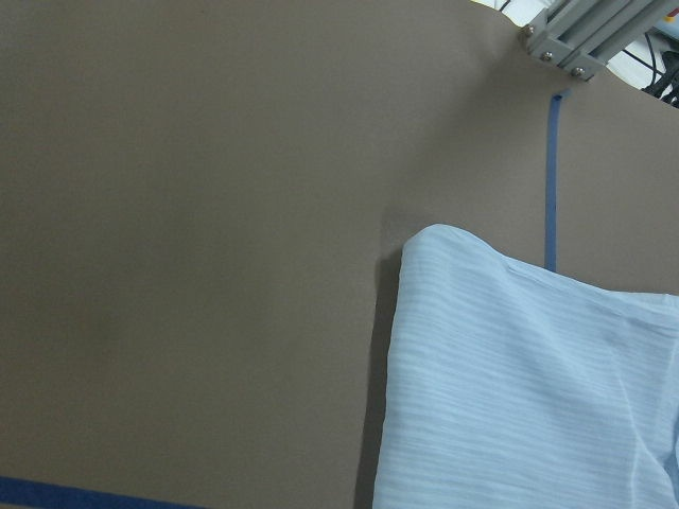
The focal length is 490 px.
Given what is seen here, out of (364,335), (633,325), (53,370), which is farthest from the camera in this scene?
(633,325)

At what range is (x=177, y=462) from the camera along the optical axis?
232 millimetres

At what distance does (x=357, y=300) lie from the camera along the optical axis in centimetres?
29.2

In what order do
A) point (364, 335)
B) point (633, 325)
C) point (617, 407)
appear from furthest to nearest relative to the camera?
point (633, 325)
point (617, 407)
point (364, 335)

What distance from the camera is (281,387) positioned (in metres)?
0.261

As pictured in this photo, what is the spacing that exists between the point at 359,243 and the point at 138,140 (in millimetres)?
139

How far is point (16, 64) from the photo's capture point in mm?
263

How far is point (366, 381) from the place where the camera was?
0.279m

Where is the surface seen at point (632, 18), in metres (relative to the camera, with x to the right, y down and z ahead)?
(0.219, -0.179, 0.367)

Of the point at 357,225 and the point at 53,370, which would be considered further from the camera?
the point at 357,225

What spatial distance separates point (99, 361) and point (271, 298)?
3.53 inches

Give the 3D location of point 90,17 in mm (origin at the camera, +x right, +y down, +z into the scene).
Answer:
(-145, -140, 287)

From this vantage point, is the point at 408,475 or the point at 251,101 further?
the point at 251,101

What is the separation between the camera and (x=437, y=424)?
0.274 meters

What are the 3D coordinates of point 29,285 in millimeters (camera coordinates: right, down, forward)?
(-147, 13, 234)

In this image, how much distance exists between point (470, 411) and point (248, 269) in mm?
152

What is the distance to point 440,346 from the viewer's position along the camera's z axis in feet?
0.945

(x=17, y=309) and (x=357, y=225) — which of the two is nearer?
(x=17, y=309)

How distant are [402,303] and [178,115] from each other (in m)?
0.171

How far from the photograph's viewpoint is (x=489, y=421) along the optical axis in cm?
29.3

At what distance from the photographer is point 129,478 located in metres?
0.224

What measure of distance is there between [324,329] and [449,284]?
8.1 cm

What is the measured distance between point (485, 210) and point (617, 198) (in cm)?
13.5
